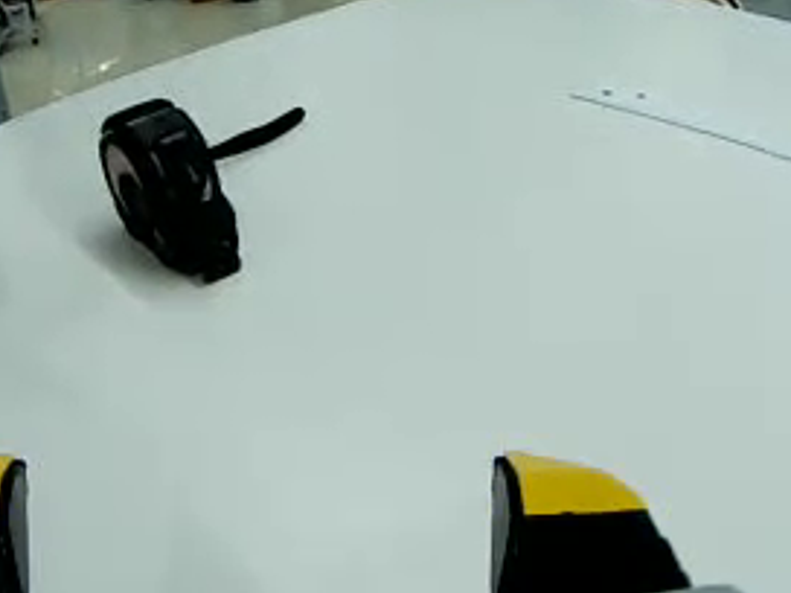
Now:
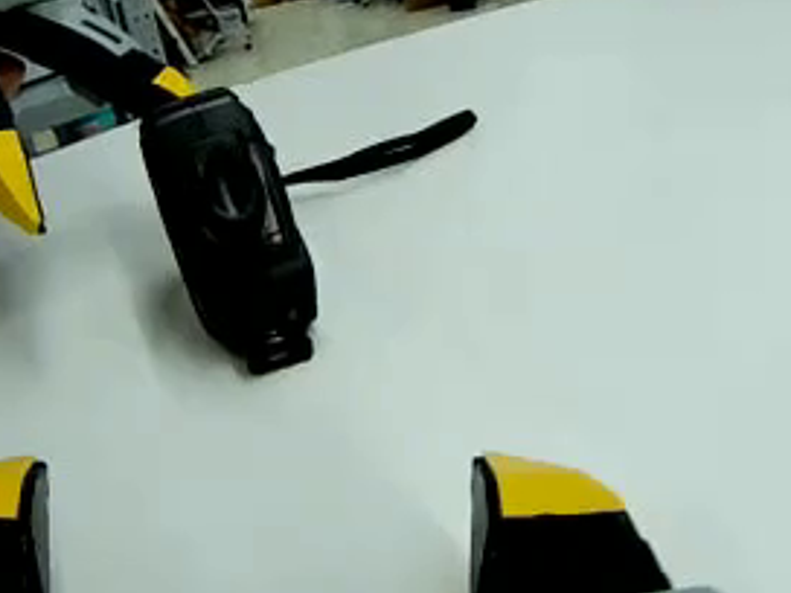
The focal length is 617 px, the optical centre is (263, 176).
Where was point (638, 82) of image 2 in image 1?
[425, 83]
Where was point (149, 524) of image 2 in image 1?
[182, 378]
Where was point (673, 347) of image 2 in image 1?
[462, 248]
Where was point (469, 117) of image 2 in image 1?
[299, 113]
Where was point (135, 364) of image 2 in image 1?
[119, 295]
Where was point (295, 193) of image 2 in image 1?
hidden
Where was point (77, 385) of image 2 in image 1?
[81, 315]
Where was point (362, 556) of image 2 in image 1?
[317, 365]
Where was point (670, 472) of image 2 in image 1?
[472, 306]
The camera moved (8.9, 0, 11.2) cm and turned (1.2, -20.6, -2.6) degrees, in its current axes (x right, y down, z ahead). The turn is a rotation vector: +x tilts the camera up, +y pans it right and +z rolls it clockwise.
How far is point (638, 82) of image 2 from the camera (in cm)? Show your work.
Same point in image 1: (425, 83)
Lens distortion: too large to triangulate
Depth ~ 37.2 cm
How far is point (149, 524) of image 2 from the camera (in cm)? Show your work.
Same point in image 1: (182, 378)
Lens distortion: too large to triangulate
Depth ~ 15.4 cm
